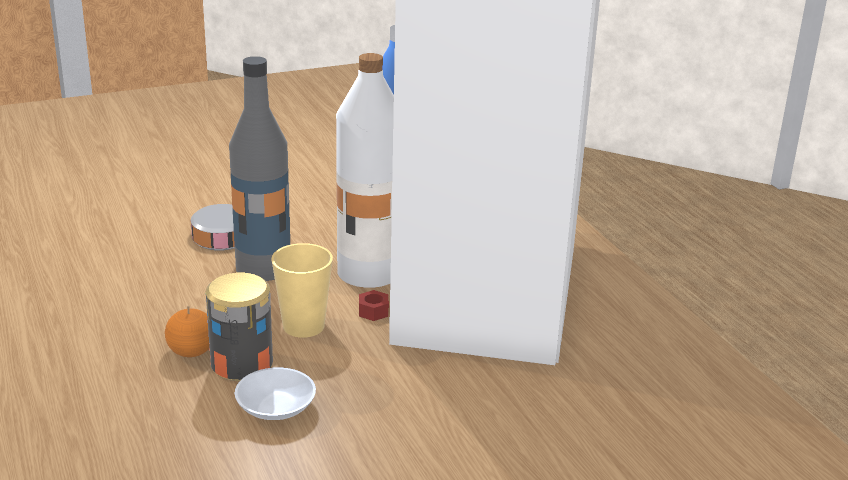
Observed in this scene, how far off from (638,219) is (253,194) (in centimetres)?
218.6

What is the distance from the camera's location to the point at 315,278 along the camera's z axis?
55.16 inches

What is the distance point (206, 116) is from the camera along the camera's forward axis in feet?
6.758

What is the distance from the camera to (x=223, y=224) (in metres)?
1.631

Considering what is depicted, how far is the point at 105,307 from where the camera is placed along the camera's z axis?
149.6cm

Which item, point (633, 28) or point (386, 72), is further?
point (633, 28)

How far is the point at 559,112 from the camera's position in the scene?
4.121 ft

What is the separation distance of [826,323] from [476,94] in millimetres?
2053

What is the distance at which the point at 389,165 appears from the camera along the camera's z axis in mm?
1482

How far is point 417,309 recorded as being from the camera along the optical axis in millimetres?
1409

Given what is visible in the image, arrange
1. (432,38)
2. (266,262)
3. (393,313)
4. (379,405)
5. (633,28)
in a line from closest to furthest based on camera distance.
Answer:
(432,38) < (379,405) < (393,313) < (266,262) < (633,28)

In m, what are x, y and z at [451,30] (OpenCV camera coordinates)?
(0.029, -0.224, 1.234)

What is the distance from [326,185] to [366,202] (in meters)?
0.344

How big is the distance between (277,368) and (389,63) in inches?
17.98

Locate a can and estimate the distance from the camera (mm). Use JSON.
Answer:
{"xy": [213, 227], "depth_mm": 1622}

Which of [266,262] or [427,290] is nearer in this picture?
[427,290]

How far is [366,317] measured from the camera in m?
1.489

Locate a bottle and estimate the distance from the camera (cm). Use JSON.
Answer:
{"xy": [365, 177], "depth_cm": 148.0}

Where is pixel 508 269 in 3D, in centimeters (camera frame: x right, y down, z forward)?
(10.0, 3.5, 136.0)
